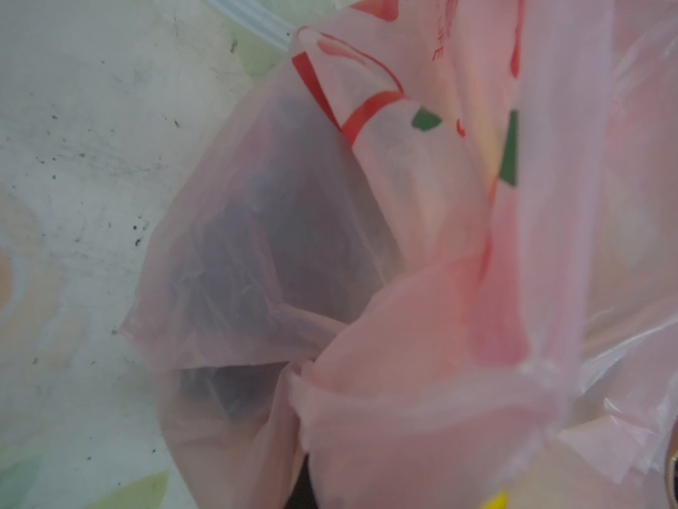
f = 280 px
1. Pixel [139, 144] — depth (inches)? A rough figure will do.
It's 5 inches away.
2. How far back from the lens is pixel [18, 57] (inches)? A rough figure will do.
Close to 5 inches.
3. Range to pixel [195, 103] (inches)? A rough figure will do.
The depth is 6 inches.
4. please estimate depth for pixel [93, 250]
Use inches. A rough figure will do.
I'd estimate 5 inches.
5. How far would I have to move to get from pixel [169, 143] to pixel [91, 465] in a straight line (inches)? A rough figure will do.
About 5 inches apart.
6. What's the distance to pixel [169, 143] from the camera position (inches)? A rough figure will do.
Pixel [169, 143] sits about 5 inches away.
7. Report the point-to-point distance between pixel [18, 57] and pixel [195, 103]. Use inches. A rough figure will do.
Roughly 3 inches in a straight line.
